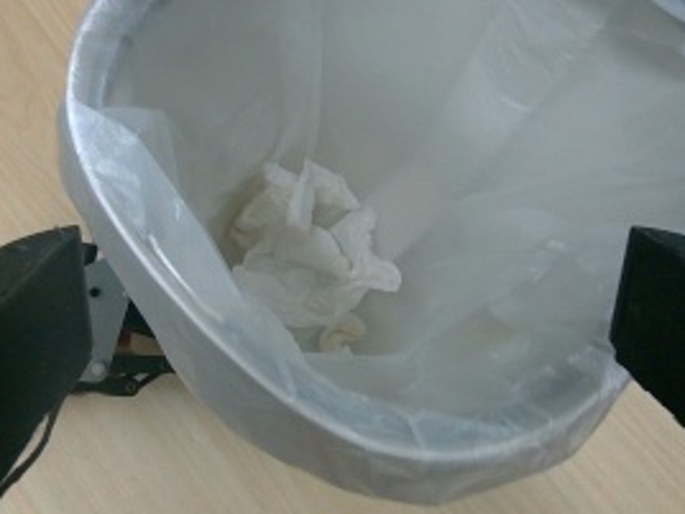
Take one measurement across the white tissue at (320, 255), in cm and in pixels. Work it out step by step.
Physical span ~ 9.6 cm
Endpoints: (248, 202), (367, 290)
Span in pixels = sqrt((367 - 248)**2 + (290 - 202)**2) = 148 px
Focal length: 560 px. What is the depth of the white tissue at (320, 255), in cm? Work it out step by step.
Depth = focal length * physical span / span in pixels = 560 * 9.6 / 148 = 36.3 cm
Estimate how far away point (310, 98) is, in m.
0.319
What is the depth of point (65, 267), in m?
0.080
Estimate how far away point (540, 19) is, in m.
0.233
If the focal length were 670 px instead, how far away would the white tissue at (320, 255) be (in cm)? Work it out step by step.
Depth = focal length * physical span / span in pixels = 670 * 9.6 / 148 = 43.5 cm
